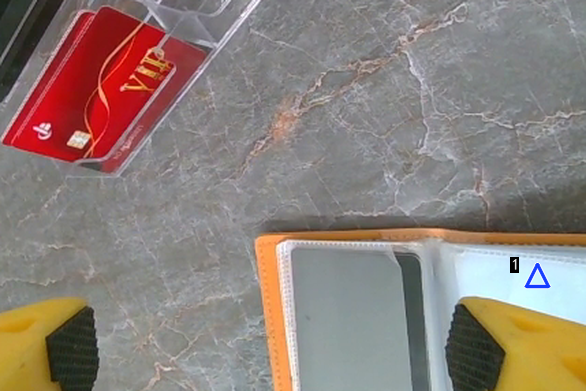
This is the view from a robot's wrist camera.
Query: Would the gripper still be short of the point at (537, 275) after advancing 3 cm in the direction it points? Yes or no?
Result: yes
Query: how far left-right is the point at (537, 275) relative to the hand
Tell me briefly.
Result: 8.5 cm right to line up with the point at (537, 275).
